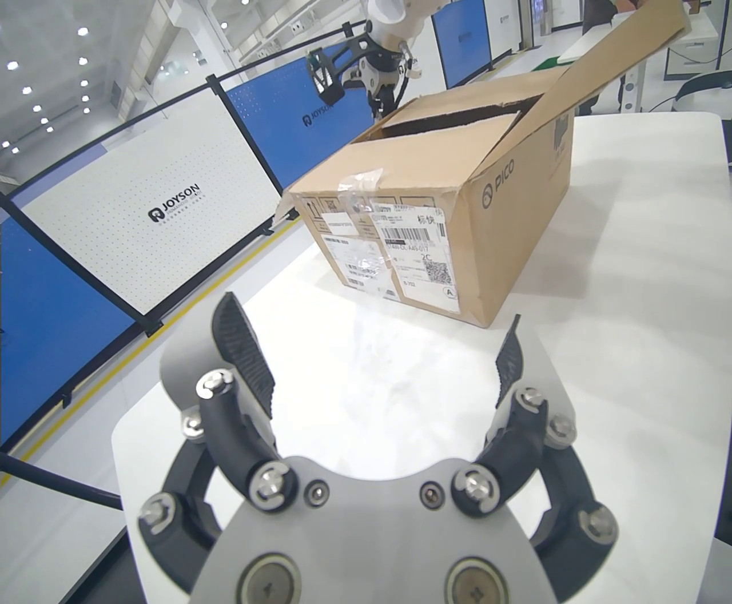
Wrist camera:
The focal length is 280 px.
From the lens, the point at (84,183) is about 159.0 cm away.
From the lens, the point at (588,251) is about 30.3 cm away.
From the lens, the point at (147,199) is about 183.2 cm away.
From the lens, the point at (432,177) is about 20.5 cm away.
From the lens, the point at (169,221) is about 195.7 cm away.
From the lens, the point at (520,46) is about 423.1 cm away.
